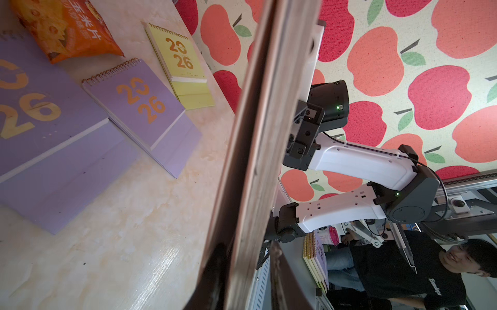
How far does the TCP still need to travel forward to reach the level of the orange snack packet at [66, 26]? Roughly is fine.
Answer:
0.25 metres or so.
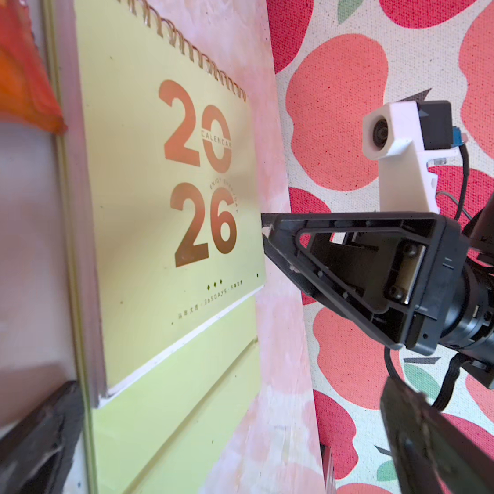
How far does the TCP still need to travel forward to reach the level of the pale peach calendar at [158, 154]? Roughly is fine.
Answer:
0.06 metres or so.
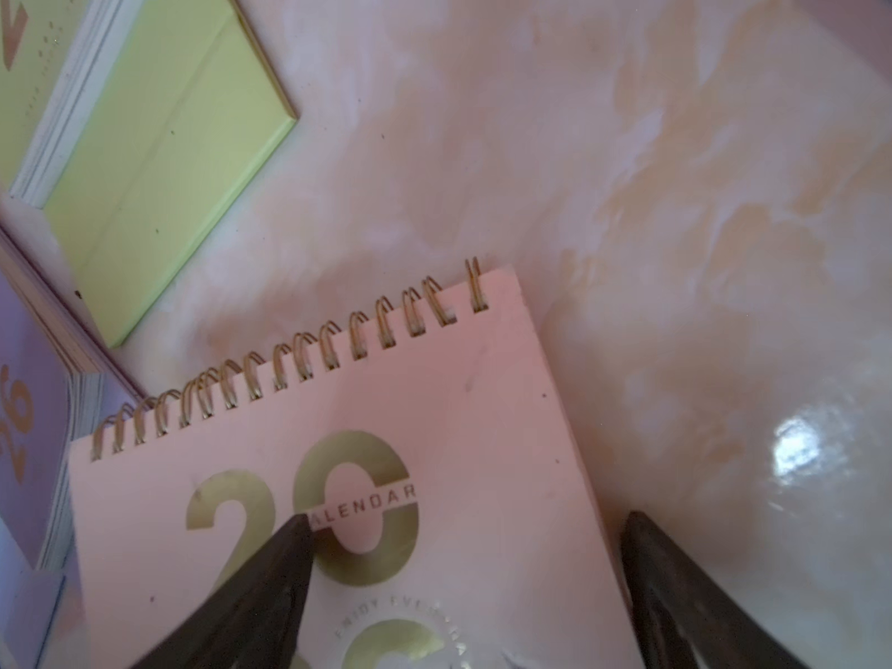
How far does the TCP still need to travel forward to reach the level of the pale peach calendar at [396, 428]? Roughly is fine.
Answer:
0.01 metres or so.
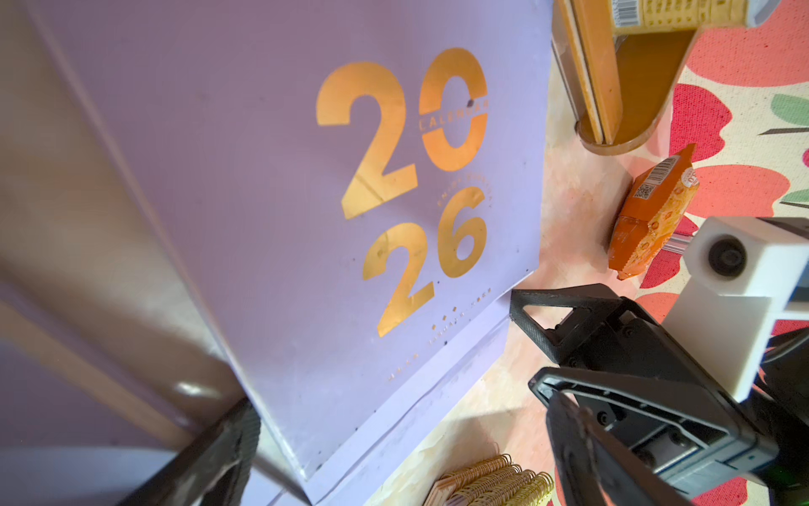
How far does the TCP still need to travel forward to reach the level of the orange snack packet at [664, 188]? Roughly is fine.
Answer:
0.22 metres or so.
